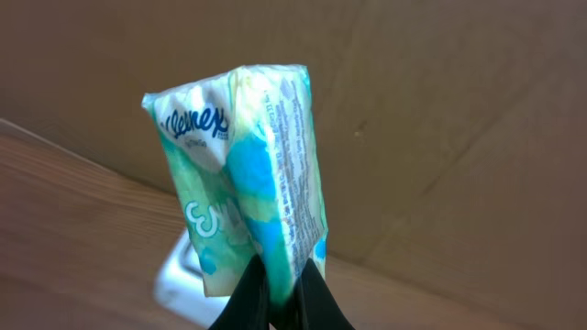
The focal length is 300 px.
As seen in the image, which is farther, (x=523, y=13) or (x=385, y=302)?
(x=385, y=302)

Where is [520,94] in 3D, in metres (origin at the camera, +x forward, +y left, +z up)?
(0.239, -0.186, 0.056)

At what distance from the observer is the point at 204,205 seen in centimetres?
9.2

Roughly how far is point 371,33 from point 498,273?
1.225 feet

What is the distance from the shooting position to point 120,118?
406mm

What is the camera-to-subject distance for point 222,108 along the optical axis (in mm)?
73

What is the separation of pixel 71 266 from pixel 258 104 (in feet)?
1.357

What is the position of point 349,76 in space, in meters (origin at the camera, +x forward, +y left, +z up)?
(0.270, -0.054, 0.079)

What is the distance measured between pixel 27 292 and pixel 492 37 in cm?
51.8

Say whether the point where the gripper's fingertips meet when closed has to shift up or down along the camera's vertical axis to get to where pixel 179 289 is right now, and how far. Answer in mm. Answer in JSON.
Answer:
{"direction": "down", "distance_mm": 108}

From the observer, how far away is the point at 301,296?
7.0 centimetres

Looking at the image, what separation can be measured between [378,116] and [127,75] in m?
0.291

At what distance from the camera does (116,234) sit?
398 mm

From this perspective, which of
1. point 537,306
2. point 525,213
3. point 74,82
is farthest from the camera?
point 537,306

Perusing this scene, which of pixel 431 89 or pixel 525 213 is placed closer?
pixel 431 89

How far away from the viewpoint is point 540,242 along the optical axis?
1.137 feet

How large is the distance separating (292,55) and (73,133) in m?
0.392

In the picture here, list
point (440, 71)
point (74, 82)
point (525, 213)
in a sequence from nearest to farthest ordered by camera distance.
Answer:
point (440, 71), point (525, 213), point (74, 82)

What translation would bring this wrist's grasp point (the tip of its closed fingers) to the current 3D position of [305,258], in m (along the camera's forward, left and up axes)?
(-0.007, -0.005, 0.007)

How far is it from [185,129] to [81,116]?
448 millimetres

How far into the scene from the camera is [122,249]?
38.6 cm

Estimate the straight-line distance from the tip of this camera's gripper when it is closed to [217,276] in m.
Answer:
0.025

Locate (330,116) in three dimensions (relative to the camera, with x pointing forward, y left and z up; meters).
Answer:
(0.309, -0.041, 0.049)

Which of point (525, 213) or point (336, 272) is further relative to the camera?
point (336, 272)

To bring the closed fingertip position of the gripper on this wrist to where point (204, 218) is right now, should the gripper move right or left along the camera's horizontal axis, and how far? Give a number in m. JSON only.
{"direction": "left", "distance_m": 0.027}

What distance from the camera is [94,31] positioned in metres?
0.319

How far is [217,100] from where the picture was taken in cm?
7.3
